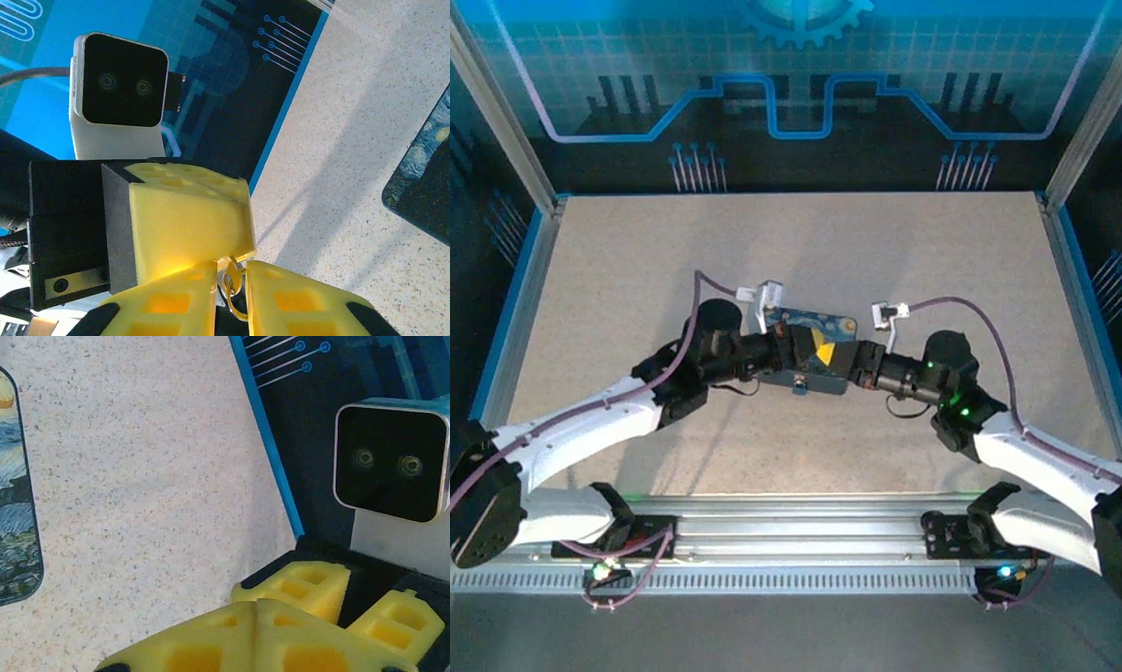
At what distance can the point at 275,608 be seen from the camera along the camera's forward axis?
0.085 meters

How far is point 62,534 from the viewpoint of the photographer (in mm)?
318

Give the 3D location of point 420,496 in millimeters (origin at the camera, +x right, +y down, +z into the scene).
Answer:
(70, -3, 140)

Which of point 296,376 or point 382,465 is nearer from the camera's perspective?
point 382,465

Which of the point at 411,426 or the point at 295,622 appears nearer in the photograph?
the point at 295,622

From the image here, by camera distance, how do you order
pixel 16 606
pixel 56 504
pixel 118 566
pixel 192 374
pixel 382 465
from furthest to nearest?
pixel 192 374 > pixel 118 566 > pixel 56 504 > pixel 16 606 > pixel 382 465

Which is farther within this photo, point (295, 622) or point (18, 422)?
point (18, 422)

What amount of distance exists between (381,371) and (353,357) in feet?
0.164

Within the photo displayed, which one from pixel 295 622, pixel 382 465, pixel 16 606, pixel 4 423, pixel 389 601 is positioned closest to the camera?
pixel 295 622

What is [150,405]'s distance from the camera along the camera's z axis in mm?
440

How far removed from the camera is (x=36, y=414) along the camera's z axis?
32.1 centimetres

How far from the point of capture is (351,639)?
72 millimetres

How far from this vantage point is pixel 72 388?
1.169 ft

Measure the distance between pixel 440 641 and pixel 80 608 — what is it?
27.4cm

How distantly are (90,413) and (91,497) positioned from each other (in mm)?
80

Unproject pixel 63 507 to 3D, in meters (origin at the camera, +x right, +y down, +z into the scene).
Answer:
(-0.127, 0.003, 0.324)

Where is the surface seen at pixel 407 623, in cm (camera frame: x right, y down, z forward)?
(5.4, 3.5, 11.7)

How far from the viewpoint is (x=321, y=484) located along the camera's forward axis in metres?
0.685

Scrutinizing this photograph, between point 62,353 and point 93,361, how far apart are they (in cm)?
3.4

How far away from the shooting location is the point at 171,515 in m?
0.427

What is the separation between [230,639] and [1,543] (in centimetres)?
17.2

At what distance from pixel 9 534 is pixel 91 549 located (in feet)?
0.429

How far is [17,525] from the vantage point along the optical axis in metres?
0.213
